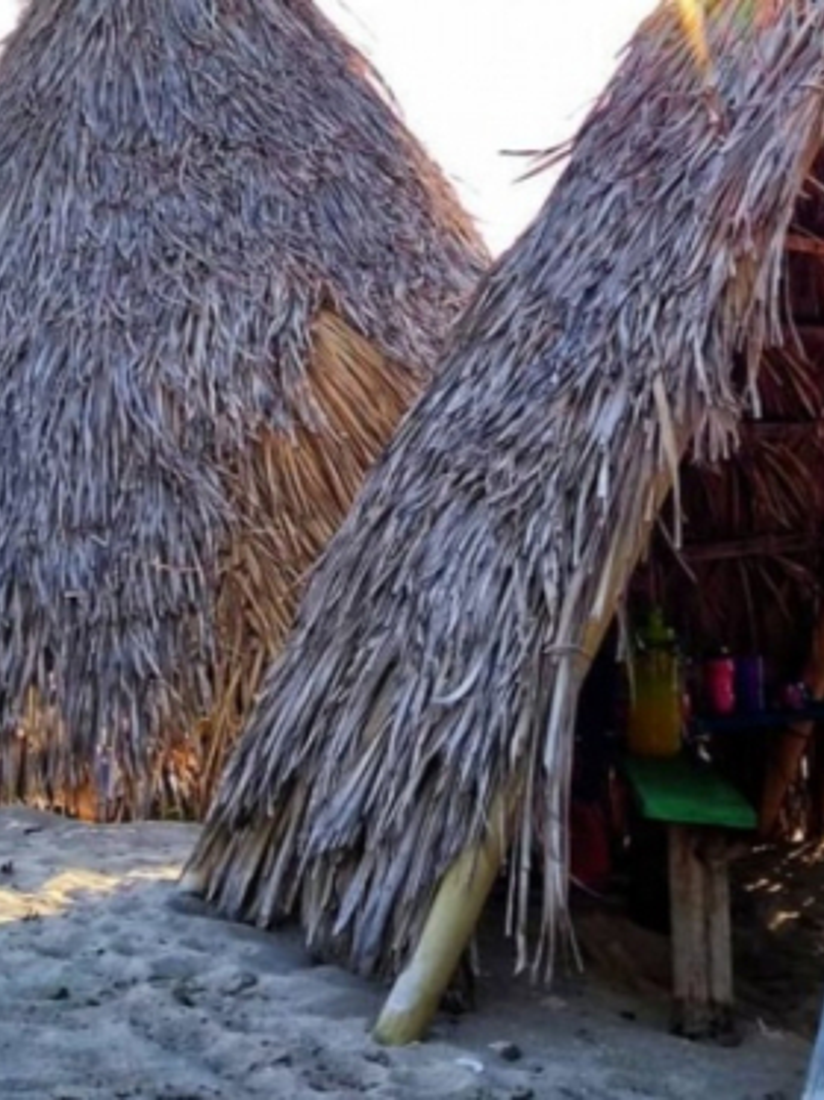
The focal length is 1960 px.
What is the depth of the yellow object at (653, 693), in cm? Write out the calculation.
Opposite edges: (656, 610), (655, 757)
Physical size ≈ 33.5 cm
Apparent size = √((656 − 655)² + (757 − 610)²) = 147 px
Depth = focal length × physical size ÷ apparent size = 1960 × 33.5 ÷ 147 = 446.7 cm
